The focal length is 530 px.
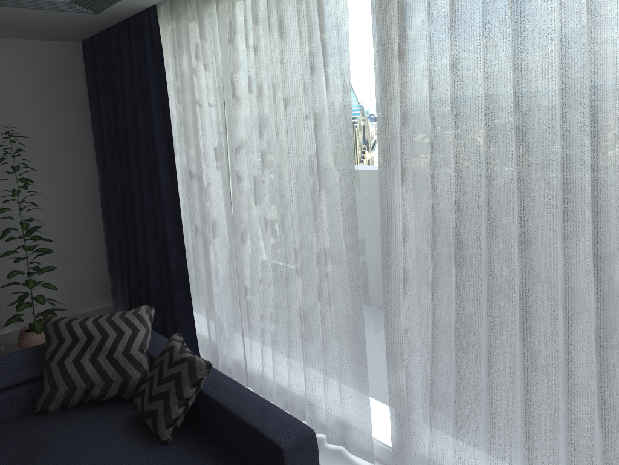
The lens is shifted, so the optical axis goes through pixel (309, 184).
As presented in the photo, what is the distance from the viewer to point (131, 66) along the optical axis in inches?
159

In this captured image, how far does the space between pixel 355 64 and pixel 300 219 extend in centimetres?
83

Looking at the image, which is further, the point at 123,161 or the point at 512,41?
the point at 123,161

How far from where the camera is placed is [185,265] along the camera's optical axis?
3.82 meters

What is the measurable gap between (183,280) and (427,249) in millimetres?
2243

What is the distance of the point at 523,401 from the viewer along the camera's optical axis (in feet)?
6.03

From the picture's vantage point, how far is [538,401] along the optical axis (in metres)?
1.82

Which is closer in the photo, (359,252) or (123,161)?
(359,252)

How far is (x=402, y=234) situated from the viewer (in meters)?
2.13

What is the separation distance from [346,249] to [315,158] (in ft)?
1.57

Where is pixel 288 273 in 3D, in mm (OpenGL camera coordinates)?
(-118, -491, -2945)

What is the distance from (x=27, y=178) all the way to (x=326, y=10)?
2906 mm

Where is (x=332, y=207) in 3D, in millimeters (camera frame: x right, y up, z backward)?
(114, -110, -2604)

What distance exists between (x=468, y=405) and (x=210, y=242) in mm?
2033

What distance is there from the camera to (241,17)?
3015mm

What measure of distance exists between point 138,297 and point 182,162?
141 centimetres

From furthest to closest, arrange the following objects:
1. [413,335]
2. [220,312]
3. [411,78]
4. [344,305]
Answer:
1. [220,312]
2. [344,305]
3. [413,335]
4. [411,78]

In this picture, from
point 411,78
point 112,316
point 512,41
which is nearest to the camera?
point 512,41

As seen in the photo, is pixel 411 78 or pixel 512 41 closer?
pixel 512 41

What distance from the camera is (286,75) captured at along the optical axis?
8.85ft

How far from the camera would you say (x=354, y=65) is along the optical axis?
2.52 metres

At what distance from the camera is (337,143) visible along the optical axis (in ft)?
8.24

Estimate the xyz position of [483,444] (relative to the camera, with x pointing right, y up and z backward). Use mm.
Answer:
(664, -989, -2040)
